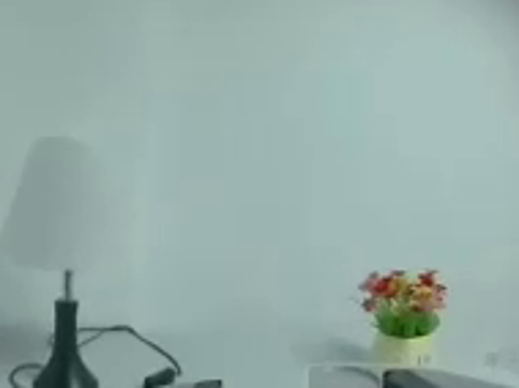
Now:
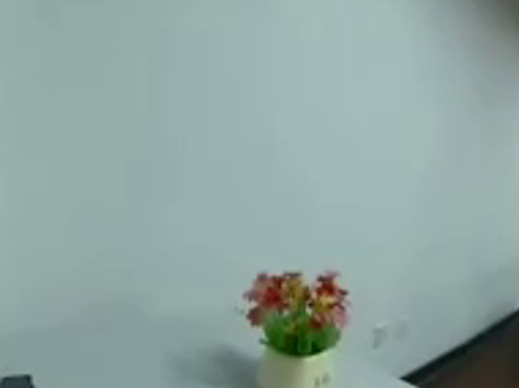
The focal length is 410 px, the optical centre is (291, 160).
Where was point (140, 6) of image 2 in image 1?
[263, 67]
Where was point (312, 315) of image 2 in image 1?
[415, 303]
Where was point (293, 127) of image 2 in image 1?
[399, 161]
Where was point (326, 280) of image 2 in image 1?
[426, 276]
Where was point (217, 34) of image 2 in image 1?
[327, 85]
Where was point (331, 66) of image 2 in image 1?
[430, 105]
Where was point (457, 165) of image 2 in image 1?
out of view
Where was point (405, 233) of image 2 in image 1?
[513, 259]
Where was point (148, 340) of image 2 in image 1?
[280, 334]
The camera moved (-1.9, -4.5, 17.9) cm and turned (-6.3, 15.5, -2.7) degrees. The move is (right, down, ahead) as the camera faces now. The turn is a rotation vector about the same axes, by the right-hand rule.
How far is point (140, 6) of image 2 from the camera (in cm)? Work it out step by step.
Match in image 1: (263, 67)
Lens distortion: too large to triangulate
Depth ≈ 94.0 cm
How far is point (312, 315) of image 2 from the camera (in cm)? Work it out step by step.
Match in image 1: (415, 303)
Lens distortion: too large to triangulate
Depth ≈ 56.8 cm
